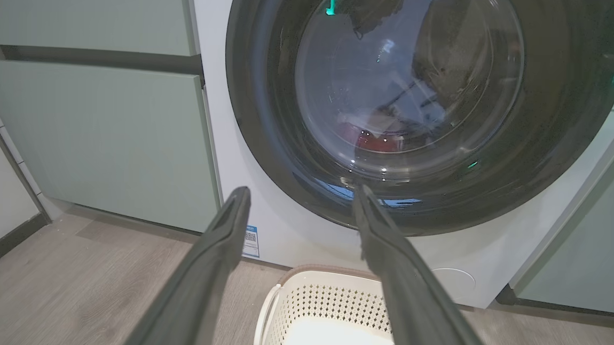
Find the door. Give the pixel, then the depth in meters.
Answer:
(412, 85), 0.375 meters

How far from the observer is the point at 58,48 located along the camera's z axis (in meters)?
0.45

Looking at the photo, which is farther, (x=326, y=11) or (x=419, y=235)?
(x=419, y=235)

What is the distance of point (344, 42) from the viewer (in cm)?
36.1

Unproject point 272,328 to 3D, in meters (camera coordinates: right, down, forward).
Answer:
(-0.060, 0.265, 0.453)

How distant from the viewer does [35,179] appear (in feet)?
2.34

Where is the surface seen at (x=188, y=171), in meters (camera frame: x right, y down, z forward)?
(-0.244, -0.003, 0.543)

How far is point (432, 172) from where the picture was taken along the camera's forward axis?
418 mm

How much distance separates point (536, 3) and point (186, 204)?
677 millimetres

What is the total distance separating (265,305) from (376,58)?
41.6cm

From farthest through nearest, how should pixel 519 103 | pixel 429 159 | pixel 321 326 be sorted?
pixel 321 326, pixel 429 159, pixel 519 103

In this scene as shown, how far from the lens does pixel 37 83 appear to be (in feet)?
1.65

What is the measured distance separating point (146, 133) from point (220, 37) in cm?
26.4

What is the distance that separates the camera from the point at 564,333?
21.99 inches

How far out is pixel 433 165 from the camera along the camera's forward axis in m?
0.42

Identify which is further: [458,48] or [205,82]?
[205,82]

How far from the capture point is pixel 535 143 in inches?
13.09

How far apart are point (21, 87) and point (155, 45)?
387mm
